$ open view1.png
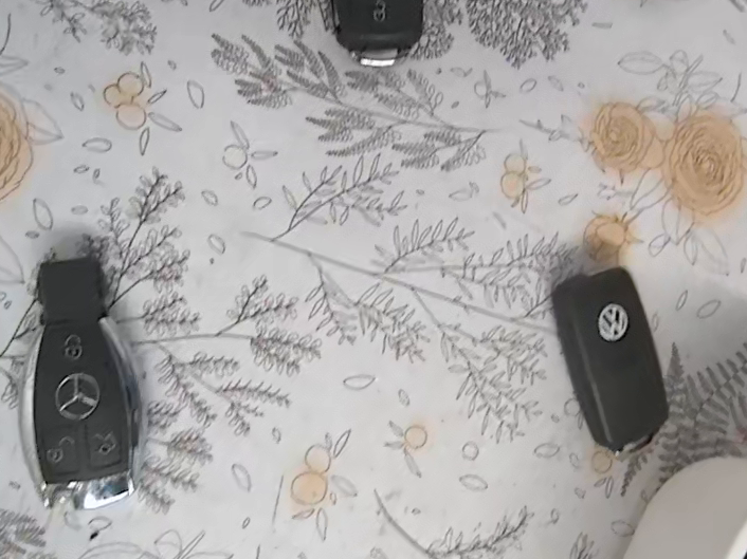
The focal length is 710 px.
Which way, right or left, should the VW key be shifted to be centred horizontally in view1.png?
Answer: Left.
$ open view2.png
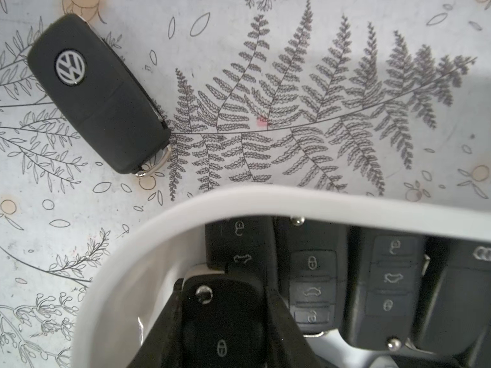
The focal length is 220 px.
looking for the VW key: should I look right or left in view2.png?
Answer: Left.
